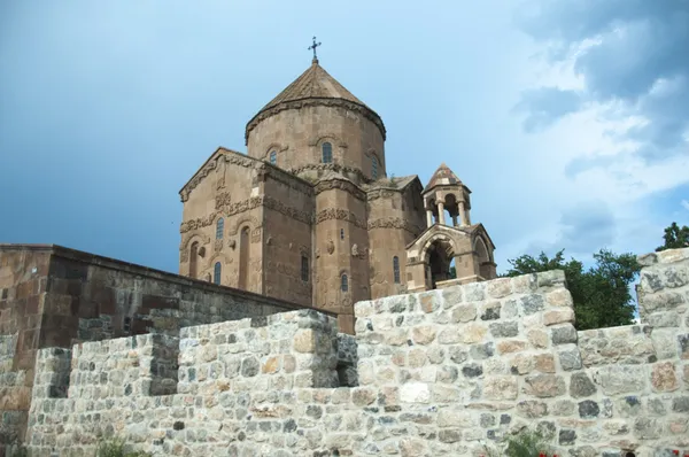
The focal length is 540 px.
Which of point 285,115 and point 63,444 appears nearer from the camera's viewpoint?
point 63,444

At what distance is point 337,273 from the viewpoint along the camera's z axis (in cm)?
2423

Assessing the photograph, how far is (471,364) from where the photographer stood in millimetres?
5352

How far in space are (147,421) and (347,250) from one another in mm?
17677

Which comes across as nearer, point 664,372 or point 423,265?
point 664,372

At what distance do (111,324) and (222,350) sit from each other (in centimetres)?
446

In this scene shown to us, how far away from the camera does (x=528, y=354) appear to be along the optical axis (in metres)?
5.08

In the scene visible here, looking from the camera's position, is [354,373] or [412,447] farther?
[354,373]

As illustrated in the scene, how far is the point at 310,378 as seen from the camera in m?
6.12

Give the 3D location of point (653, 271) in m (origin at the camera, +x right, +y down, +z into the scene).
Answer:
(2.73, 0.38, 4.75)

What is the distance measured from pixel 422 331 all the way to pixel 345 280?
61.5 ft

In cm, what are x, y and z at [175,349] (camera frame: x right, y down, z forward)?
(-252, 181, 802)

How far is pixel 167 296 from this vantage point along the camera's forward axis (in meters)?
11.5

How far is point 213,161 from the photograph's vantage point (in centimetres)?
2561

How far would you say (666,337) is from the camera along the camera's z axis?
4.57 metres

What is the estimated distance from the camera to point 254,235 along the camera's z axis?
22609mm

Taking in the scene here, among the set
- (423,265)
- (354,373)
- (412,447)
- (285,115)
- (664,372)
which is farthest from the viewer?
(285,115)

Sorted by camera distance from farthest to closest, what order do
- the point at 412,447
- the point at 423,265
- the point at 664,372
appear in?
the point at 423,265, the point at 412,447, the point at 664,372

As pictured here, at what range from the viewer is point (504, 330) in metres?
5.27

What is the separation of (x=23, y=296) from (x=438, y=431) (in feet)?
27.0

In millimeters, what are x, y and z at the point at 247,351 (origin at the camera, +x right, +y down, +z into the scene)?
(-1220, 1552, 6770)

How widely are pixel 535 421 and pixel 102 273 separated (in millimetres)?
8535

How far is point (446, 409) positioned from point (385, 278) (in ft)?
65.8
